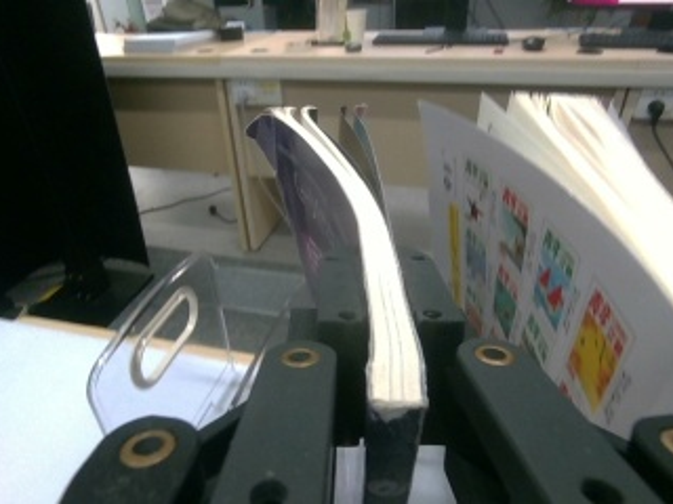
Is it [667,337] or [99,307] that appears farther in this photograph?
[99,307]

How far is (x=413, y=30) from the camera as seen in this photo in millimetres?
1688

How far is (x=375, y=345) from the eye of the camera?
0.07m

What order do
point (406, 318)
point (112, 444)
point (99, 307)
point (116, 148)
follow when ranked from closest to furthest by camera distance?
point (112, 444)
point (406, 318)
point (116, 148)
point (99, 307)

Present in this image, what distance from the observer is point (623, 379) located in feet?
0.36

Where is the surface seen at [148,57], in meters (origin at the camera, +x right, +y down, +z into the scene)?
(-0.632, -0.653, 1.519)

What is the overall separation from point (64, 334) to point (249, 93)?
1172mm

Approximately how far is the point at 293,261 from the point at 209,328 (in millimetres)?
1380

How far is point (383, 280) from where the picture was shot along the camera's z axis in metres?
0.09

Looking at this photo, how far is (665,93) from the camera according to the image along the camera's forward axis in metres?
1.20

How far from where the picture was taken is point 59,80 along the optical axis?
4.033ft

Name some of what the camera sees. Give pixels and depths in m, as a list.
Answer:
- pages [558,274]: 0.146 m

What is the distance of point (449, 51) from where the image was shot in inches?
54.83

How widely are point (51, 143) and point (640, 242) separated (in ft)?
5.04

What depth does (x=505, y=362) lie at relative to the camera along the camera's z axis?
0.225 ft

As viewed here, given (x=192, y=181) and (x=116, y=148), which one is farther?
(x=192, y=181)

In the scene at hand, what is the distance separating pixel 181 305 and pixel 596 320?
279mm

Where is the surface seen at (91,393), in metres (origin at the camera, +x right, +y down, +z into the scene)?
(-0.134, 0.078, 0.247)
